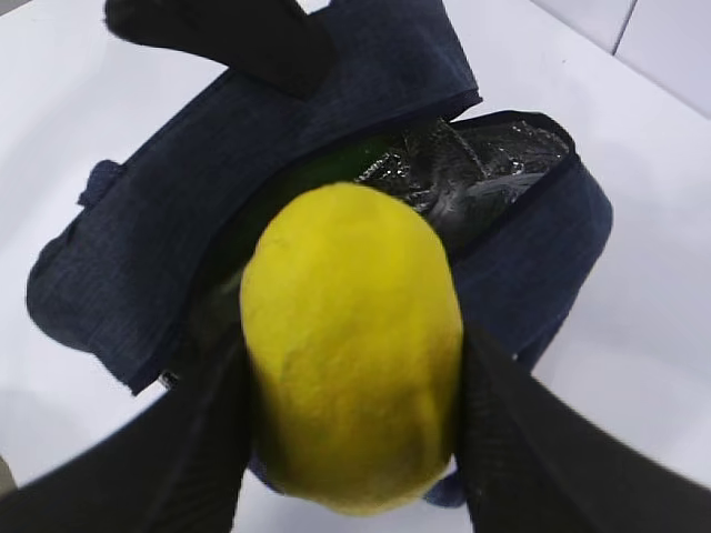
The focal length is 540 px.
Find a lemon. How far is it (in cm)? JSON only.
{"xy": [351, 317], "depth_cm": 9.8}
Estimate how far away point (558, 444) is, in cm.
7.4
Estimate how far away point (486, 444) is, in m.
0.097
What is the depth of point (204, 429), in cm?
8.4
